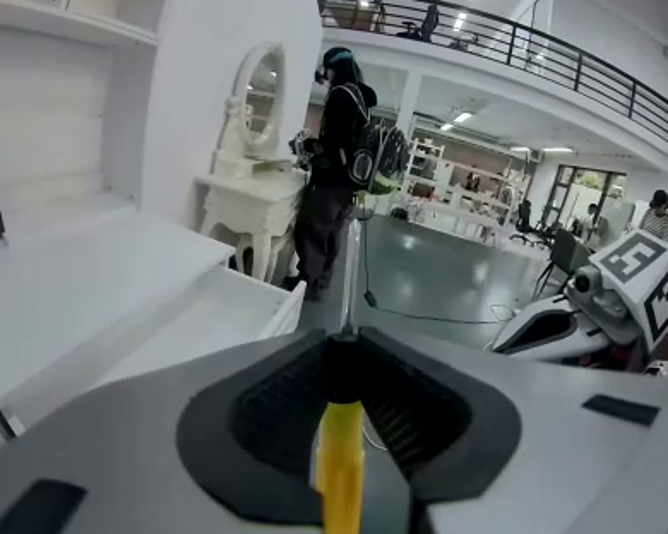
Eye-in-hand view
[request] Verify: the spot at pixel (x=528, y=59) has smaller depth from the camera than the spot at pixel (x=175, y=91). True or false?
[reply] False
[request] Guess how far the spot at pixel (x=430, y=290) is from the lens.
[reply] 236cm
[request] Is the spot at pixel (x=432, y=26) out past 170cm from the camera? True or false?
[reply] True
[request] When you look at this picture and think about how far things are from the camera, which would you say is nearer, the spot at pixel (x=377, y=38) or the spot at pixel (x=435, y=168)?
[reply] The spot at pixel (x=377, y=38)
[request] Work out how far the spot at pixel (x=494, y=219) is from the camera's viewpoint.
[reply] 409cm
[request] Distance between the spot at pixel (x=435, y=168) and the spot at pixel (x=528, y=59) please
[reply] 248cm
